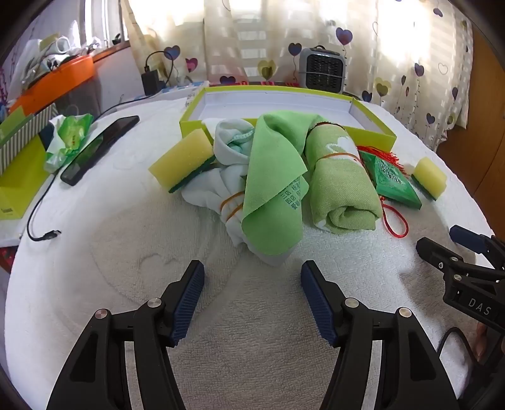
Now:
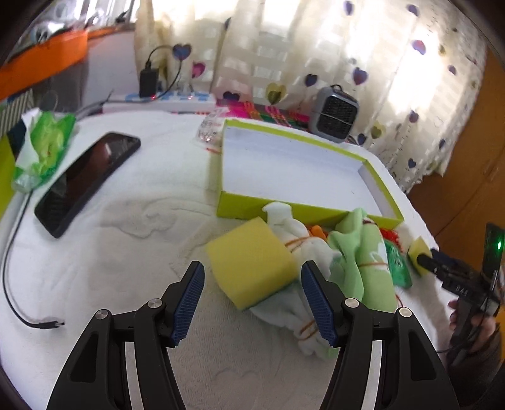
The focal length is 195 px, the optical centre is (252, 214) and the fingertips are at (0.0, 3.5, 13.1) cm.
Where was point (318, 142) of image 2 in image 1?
[297, 89]
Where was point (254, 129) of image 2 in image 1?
[231, 89]
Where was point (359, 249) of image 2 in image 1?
[312, 145]
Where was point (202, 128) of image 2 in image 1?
[188, 100]
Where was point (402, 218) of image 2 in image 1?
[395, 137]
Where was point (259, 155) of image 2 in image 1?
[236, 108]
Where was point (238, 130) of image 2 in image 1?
[217, 94]
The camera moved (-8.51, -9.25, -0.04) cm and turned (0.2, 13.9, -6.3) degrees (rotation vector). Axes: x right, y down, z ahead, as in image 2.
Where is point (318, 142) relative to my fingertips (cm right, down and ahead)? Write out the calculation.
Same point in image 1: (297, 89)
Lens distortion: large, but it has little effect on this depth
Corrected for the turn = (297, 89) rotated by (-0.2, -13.9, 6.3) degrees = (262, 97)
Shift in x = 262 - 318 = -56 px
Pixels from centre = 262 - 252 = 10 px
Depth = (focal length * move right - pixels from centre * move ahead) / shift = (195 * (-8.51) - 10 * (-0.04)) / (-56) = (-1659.45 - (-0.4)) / (-56) = -1659.05 / (-56) = 29.6 cm
Right of the camera: about 11.2 cm
Down from the camera: about -12.0 cm
From the fingertips = (right, down, depth) - fingertips = (11.2, -12.0, 29.6) - (0.0, 3.5, 13.1) = (11.2, -15.5, 16.5) cm
Between the fingers? no
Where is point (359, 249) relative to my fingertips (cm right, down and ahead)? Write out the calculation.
Same point in image 1: (312, 145)
Lens distortion: too large to triangulate
Depth by eye: about 17.1 cm
Right of the camera: about 10.7 cm
Down from the camera: about 3.5 cm
From the fingertips = (right, down, depth) - fingertips = (10.7, 3.5, 17.1) - (0.0, 3.5, 13.1) = (10.7, 0.0, 4.0) cm
Between the fingers? no
